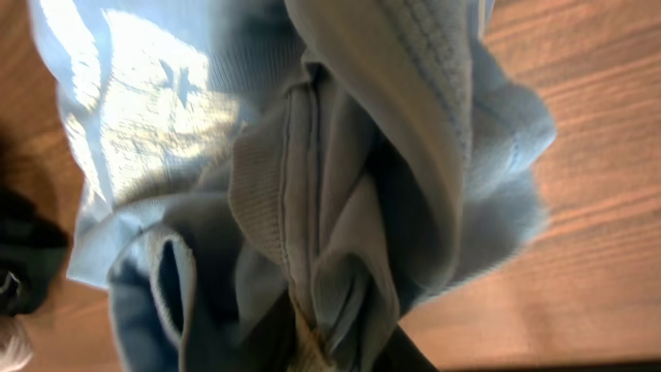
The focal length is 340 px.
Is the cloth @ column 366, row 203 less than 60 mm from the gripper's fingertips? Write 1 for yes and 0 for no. 1
